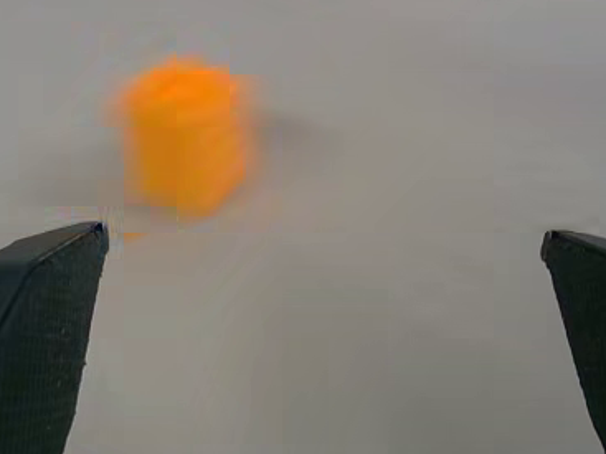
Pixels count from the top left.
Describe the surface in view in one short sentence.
It is a plain, smooth-looking grey surface.

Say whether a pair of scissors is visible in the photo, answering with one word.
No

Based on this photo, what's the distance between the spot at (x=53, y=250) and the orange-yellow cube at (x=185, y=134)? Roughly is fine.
0.12 metres

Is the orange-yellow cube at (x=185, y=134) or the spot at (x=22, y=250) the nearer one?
The spot at (x=22, y=250)

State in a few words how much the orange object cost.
Can't tell from the photo.

